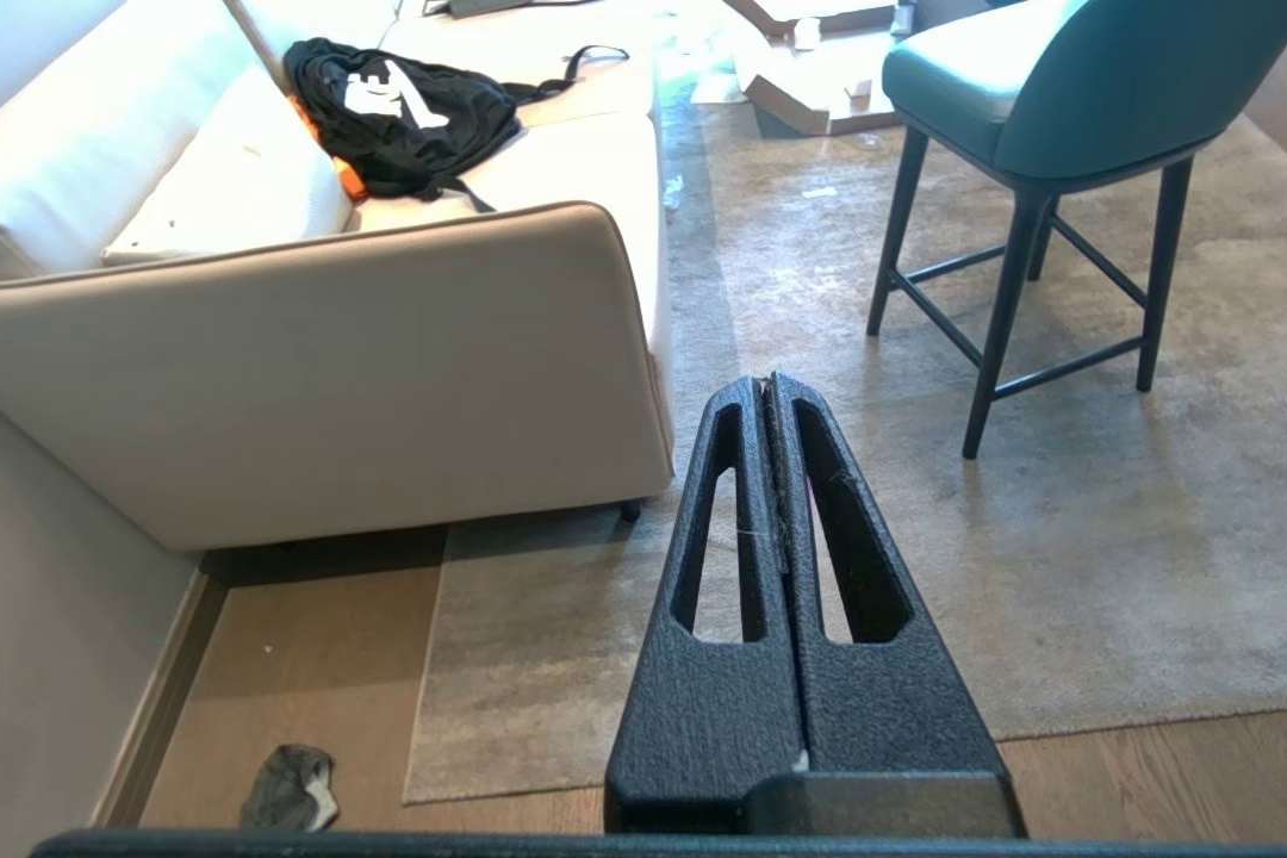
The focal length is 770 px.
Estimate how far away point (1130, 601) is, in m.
1.176
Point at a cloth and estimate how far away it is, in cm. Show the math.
Position in the image: (287, 788)
Edge pixels: (251, 786), (332, 788)
Size in pixels = sqrt((332 - 251)^2 + (788 - 786)^2) = 81 px
Actual size ≈ 11.3 cm
Distance from the camera = focal length * actual size / size in pixels = 770 * 11.3 / 81 = 107.4 cm
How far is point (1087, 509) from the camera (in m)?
1.285
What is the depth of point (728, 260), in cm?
181.4
